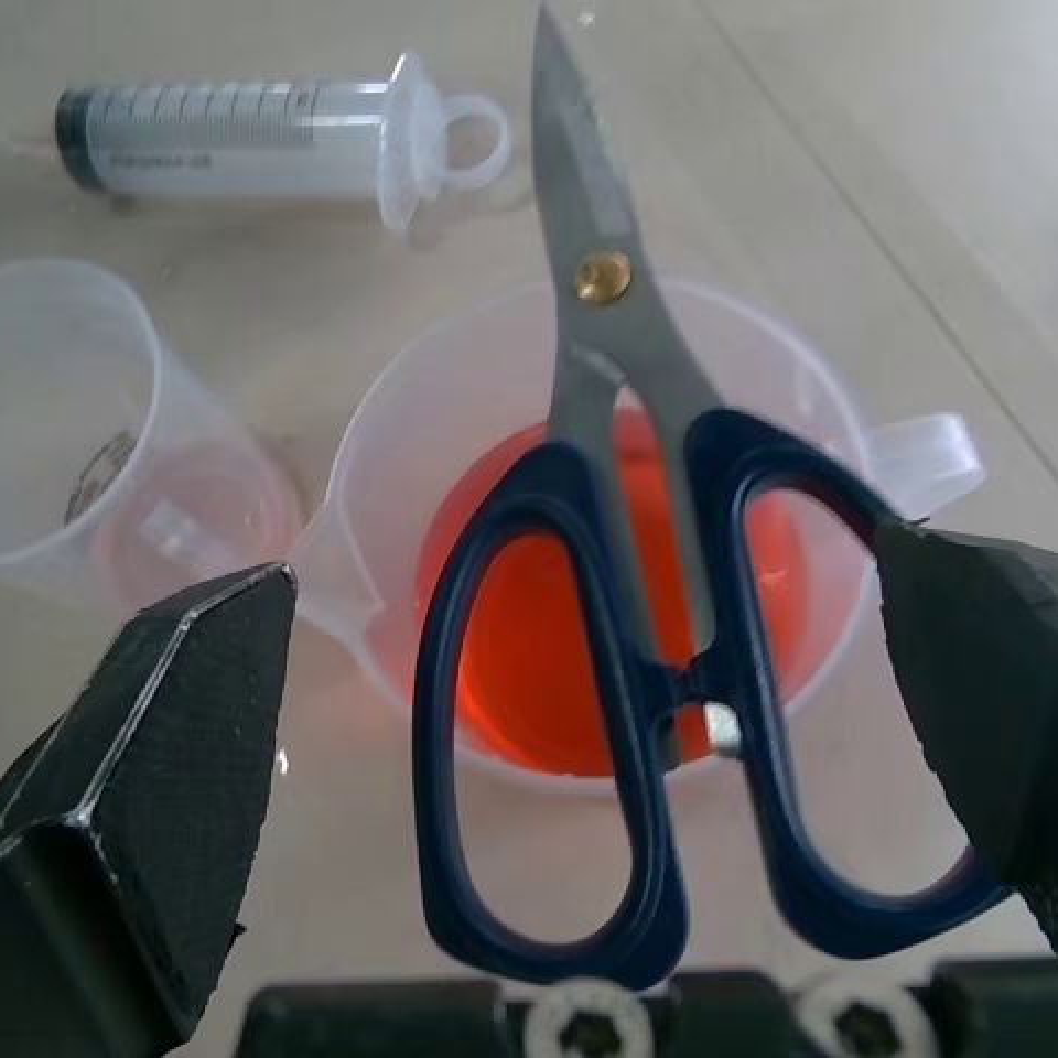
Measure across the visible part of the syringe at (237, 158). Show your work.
Real size ≈ 14.7 cm
Edge pixels: (72, 176), (509, 129)
Apparent size = √((509 − 72)² + (176 − 129)²) = 440 px
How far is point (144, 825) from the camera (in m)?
0.064
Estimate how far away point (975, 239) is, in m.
0.250
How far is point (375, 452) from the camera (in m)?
0.144
